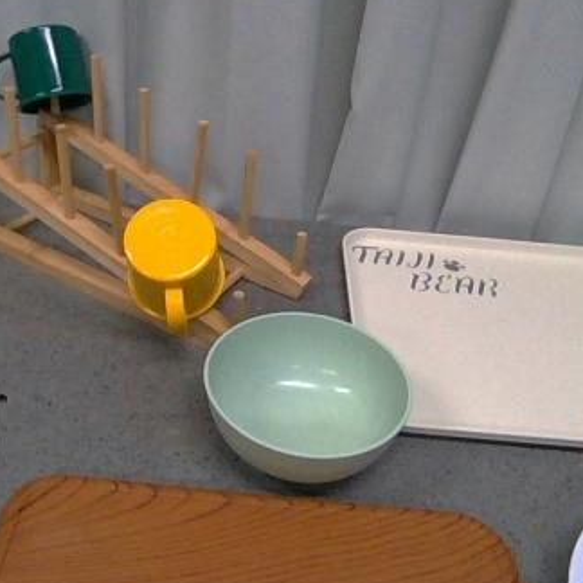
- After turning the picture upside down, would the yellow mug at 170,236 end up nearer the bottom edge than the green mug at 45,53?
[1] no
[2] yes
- 1
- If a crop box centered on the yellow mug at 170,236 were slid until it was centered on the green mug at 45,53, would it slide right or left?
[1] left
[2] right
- 1
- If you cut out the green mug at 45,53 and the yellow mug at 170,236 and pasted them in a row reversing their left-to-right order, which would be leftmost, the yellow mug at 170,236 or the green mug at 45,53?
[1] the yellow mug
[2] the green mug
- 1
